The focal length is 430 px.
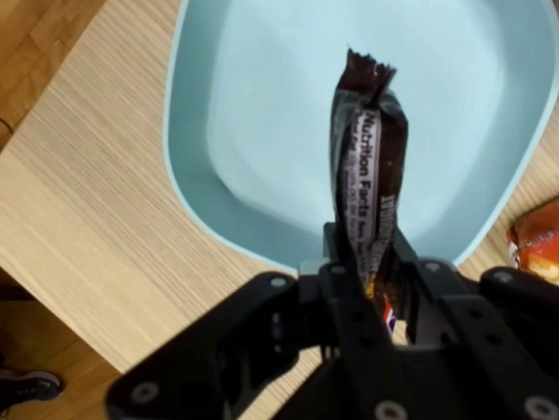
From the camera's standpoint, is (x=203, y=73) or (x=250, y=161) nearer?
(x=203, y=73)

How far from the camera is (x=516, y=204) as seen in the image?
244mm

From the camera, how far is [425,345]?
0.366 ft

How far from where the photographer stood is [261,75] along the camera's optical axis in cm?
24.6

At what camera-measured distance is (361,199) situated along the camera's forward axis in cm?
13.9

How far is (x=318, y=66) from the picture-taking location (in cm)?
23.8

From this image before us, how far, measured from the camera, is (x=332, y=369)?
9.1 centimetres

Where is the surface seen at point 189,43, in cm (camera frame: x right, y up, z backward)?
(-4.7, 8.7, -22.3)

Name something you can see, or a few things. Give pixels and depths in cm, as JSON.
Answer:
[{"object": "bar", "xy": [367, 157], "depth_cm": 13.2}, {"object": "tray", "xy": [268, 146], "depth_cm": 26.1}]

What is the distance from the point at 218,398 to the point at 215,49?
0.201 meters

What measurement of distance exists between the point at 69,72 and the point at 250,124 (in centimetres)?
12.1

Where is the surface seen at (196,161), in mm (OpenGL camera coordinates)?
(-51, 30, -261)

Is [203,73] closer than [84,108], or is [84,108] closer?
[203,73]

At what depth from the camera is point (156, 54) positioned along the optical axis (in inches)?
10.03

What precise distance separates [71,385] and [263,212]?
4.963ft

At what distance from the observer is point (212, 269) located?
0.306 metres

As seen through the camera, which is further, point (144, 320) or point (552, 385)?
point (144, 320)

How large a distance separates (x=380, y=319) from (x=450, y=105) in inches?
6.68
